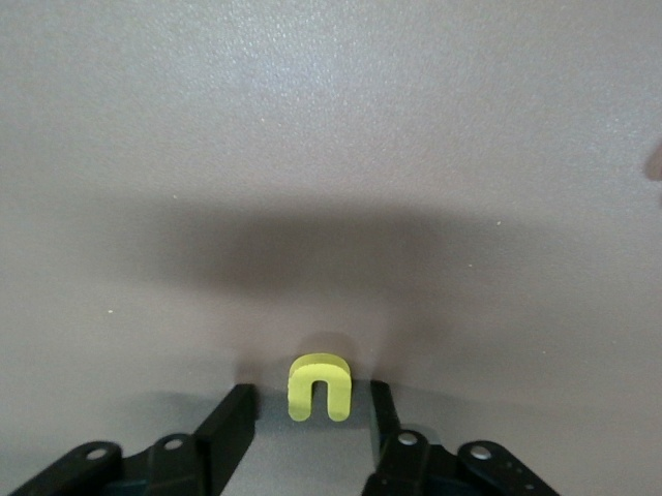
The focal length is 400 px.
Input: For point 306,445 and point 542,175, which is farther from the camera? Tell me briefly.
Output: Of point 306,445 and point 542,175, the more distant from the viewpoint is point 306,445.
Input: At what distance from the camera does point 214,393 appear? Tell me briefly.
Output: Relative to the camera, point 214,393 sits at a depth of 0.151 metres.
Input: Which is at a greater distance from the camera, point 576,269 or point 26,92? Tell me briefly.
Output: Between point 576,269 and point 26,92, the one lying at greater depth is point 576,269.
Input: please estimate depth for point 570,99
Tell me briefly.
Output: The estimated depth of point 570,99 from the camera is 0.130 metres.
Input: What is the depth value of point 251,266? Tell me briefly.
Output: Point 251,266 sits 0.139 metres from the camera.
